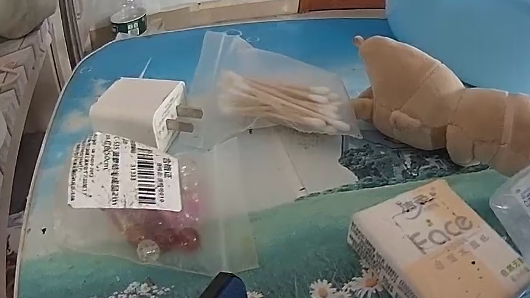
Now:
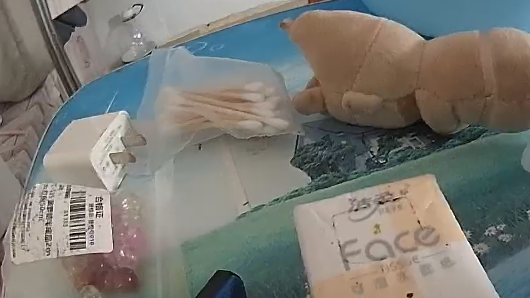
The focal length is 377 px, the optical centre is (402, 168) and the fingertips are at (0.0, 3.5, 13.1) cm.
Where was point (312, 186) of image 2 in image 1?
[359, 184]
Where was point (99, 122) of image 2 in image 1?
[154, 87]
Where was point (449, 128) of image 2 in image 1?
[464, 161]
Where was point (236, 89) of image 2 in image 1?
[302, 88]
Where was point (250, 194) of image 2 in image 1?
[306, 182]
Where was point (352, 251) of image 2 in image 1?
[420, 240]
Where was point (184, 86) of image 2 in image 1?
[246, 74]
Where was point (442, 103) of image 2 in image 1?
[466, 139]
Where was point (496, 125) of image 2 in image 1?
[501, 167]
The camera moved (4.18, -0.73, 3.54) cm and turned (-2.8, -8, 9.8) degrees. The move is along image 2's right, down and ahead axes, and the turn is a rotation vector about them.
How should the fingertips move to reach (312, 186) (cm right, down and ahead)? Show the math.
In image 1: (359, 184)
Lens distortion: small
Corrected for the turn = (359, 184) rotated by (2.8, 8, -9.8) degrees = (413, 168)
Shift in x = 413 − 312 = 101 px
Pixels from centre = 413 − 402 = 11 px
Depth = (focal length × move right − pixels from centre × move ahead) ÷ shift = (377 × 4.18 − 11 × 3.54) ÷ 101 = (1575.86 − 38.94) ÷ 101 = 1536.92 ÷ 101 = 15.2 cm
Right of the camera = (x − centre x) × depth ÷ focal length = (312 − 402) × 15.2 ÷ 377 = -3.6 cm
Down from the camera = (y − centre y) × depth ÷ focal length = (186 − 168) × 15.2 ÷ 377 = 0.7 cm
From the fingertips = (right, down, depth) − fingertips = (-3.6, 0.7, 15.2) − (0.0, 3.5, 13.1) = (-3.6, -2.8, 2.1) cm
Between the fingers? no
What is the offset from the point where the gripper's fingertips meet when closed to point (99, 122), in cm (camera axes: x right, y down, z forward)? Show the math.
In image 1: (154, 87)
Lens distortion: too large to triangulate
Estimated depth ≈ 14.3 cm
Right of the camera ≈ -15.3 cm
Down from the camera ≈ -2.3 cm
From the fingertips = (right, down, depth) − fingertips = (-15.3, -2.3, 14.3) − (0.0, 3.5, 13.1) = (-15.3, -5.8, 1.2) cm
Between the fingers? no
